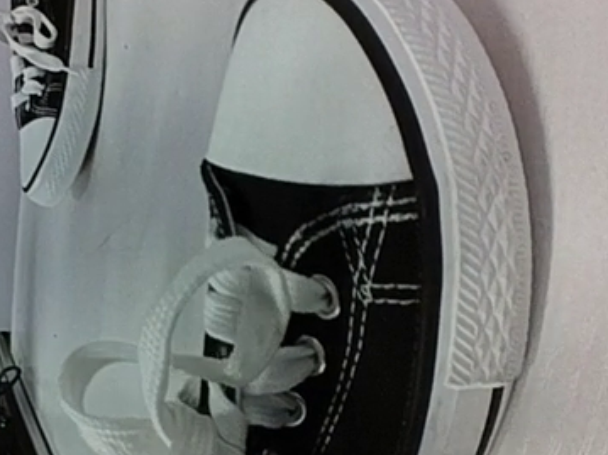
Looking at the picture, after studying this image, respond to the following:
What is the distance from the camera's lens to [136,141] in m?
0.308

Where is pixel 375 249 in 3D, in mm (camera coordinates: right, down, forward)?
(13, 4, 107)

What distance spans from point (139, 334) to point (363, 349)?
0.200 metres

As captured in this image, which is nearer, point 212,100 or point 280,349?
point 280,349

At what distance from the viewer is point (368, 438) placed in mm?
112

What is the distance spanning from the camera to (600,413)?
98mm

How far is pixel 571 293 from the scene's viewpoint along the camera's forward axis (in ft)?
0.351

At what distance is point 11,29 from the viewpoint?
1.251ft

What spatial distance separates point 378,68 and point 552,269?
52mm

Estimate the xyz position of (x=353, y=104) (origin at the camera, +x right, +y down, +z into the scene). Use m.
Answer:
(0.010, -0.024, 0.110)

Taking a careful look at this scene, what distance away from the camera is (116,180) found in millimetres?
332

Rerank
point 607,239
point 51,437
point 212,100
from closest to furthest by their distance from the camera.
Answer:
1. point 607,239
2. point 212,100
3. point 51,437

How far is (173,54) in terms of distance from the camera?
271 mm

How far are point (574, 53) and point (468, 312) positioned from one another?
0.188ft

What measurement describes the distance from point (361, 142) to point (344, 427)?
58 mm

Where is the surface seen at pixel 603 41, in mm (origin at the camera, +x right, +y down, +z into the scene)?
(60, -37, 103)

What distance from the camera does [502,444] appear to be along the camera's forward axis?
4.54 inches

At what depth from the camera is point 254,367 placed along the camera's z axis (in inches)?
4.71

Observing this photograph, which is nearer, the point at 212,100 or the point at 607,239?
the point at 607,239

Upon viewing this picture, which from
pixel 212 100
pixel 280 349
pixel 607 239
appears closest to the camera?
pixel 607 239

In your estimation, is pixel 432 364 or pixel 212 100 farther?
pixel 212 100

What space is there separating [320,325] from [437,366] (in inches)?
1.12

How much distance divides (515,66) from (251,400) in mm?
93
